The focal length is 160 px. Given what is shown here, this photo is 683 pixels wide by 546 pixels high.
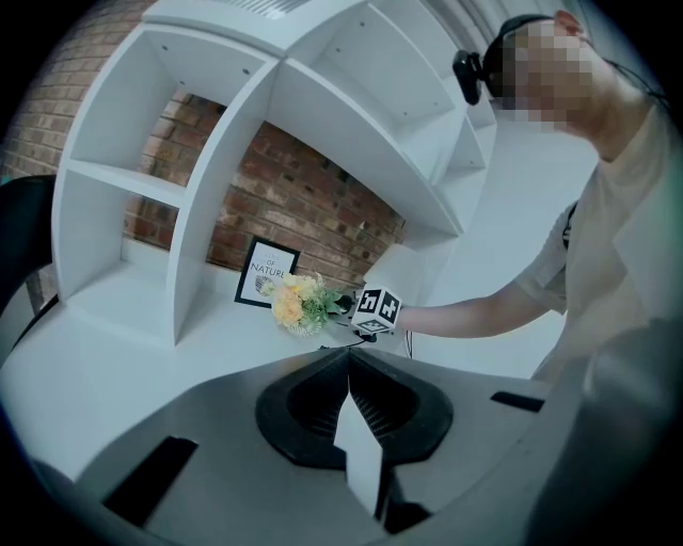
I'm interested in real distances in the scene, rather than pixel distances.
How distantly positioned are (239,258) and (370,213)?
533mm

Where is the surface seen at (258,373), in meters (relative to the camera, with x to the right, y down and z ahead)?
(-0.040, 0.049, 0.065)

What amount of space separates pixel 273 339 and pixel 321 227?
40.5 cm

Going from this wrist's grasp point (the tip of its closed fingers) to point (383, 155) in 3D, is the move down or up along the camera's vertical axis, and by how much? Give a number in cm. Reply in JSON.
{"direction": "up", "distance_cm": 31.3}

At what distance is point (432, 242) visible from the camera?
1.990ft

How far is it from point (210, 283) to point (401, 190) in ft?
2.036

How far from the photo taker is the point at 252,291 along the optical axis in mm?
443

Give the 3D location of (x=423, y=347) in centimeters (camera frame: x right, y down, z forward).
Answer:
(32.1, 29.8, 56.9)

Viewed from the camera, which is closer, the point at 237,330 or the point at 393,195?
the point at 237,330

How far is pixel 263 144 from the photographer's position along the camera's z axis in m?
0.376

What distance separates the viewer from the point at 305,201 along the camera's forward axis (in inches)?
20.10

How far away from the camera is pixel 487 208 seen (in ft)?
1.464

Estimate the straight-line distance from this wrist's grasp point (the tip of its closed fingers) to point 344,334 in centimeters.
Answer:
46.4

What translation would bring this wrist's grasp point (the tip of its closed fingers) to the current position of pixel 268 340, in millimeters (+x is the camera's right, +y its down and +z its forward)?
(-187, 112, 243)

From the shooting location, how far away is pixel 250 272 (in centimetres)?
43.2

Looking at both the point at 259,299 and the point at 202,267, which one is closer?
the point at 202,267

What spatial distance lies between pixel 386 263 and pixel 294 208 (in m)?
0.361

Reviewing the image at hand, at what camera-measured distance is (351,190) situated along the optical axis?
57.2 cm

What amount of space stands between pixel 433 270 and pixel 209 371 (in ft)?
2.355

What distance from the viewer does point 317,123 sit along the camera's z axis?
27.2cm

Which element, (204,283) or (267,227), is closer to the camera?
(204,283)

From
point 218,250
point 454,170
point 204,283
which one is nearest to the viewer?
point 204,283

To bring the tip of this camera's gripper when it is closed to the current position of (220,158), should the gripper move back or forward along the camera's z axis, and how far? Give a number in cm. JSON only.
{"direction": "forward", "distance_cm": 7.0}

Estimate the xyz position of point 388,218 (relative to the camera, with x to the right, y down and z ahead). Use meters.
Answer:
(0.217, -0.254, 0.713)

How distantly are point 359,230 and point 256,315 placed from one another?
19.45 inches

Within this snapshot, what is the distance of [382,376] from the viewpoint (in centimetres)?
7.2

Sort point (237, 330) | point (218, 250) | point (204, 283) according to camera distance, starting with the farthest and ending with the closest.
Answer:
1. point (218, 250)
2. point (204, 283)
3. point (237, 330)
